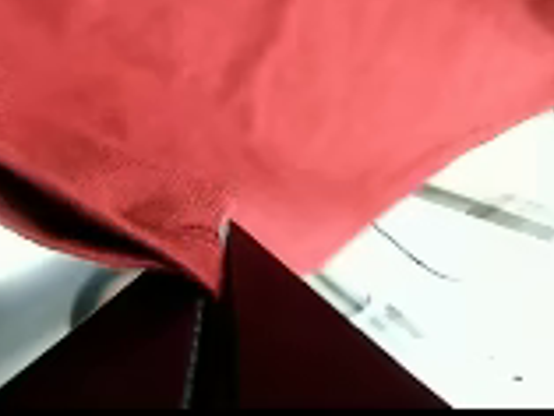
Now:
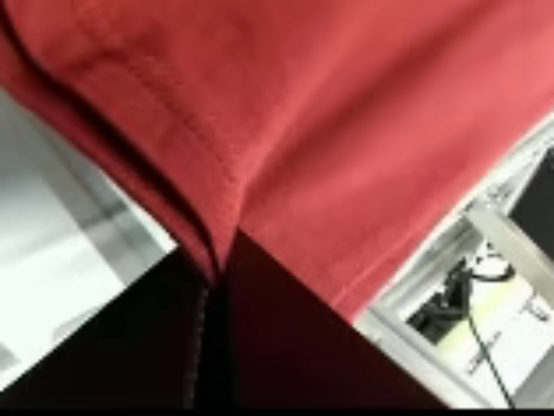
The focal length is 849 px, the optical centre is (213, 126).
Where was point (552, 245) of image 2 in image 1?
out of view
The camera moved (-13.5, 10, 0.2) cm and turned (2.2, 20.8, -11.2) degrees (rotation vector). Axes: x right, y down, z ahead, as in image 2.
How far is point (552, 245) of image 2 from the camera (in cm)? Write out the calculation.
Match in image 1: out of view, so can't triangulate
Depth by eye ≈ 73.3 cm
